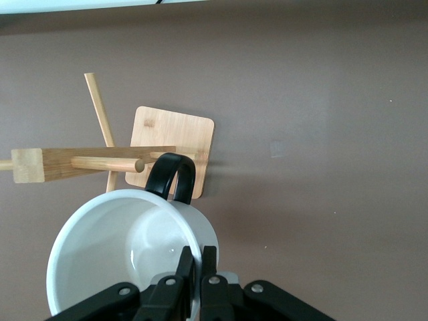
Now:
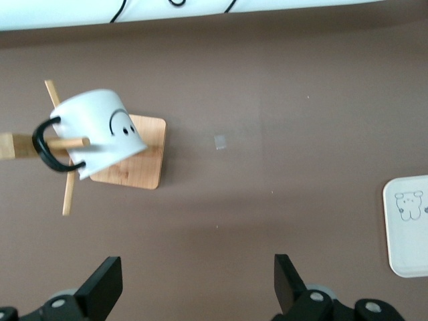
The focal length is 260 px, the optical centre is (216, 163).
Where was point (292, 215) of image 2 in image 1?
[357, 242]
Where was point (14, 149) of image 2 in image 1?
[44, 170]
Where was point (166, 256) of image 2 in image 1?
hidden
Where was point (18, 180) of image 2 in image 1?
hidden
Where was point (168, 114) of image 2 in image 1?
[217, 112]
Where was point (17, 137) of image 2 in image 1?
[47, 152]
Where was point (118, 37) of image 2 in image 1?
[164, 20]
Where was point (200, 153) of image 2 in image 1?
[252, 161]
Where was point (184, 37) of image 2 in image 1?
[241, 23]
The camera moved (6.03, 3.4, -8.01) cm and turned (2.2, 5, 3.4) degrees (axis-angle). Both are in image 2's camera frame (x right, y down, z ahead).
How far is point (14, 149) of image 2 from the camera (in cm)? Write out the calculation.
Same point in image 1: (44, 170)
Lens distortion: small
Corrected for the turn = (44, 170) rotated by (-2.2, -5, -3.4) degrees = (10, 192)
Disparity in y = 192 - 149 = 43 px
Pixels from centre = 192 - 163 = 29 px
Depth = (focal length · move down - pixels from centre · move ahead) / disparity = (260 · 3.4 - 29 · (-8.01)) / 43 = (884 - (-232.29)) / 43 = 1116.29 / 43 = 26.0 cm
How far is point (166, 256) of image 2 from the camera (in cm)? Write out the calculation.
Same point in image 1: hidden, so can't triangulate
Estimated depth ≈ 59.1 cm
